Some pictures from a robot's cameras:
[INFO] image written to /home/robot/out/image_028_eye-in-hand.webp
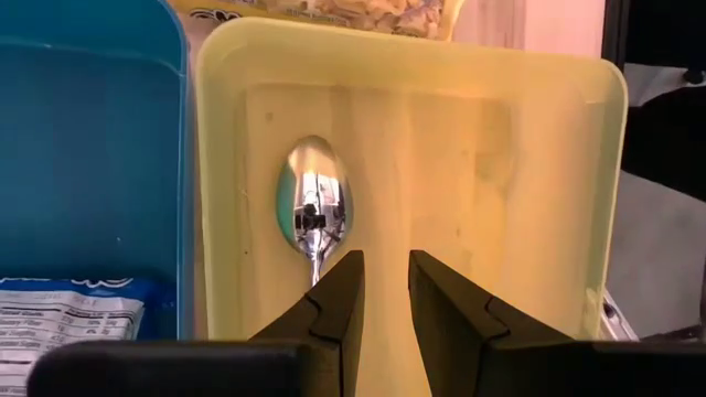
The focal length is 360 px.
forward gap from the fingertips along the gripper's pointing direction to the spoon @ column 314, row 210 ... 0.067 metres
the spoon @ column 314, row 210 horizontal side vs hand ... left
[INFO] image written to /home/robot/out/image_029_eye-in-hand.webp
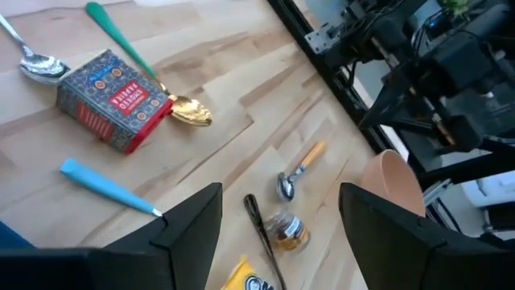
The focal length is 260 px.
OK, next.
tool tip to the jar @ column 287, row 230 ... 0.226 metres
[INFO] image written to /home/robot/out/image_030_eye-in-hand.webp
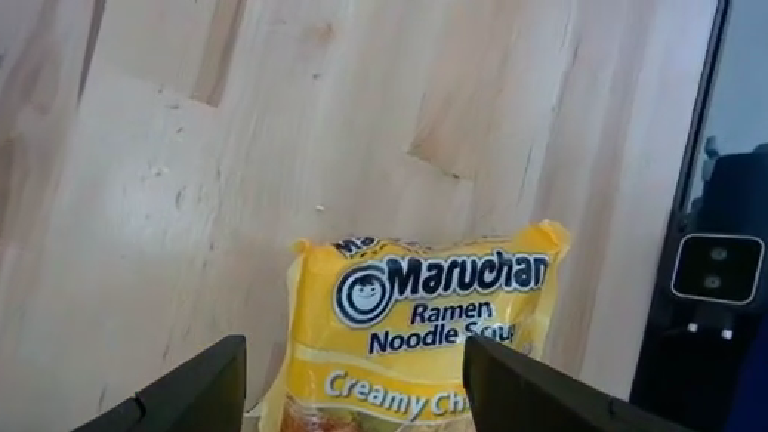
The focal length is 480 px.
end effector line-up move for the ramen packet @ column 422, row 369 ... right: 0.029 metres, down: 0.040 metres
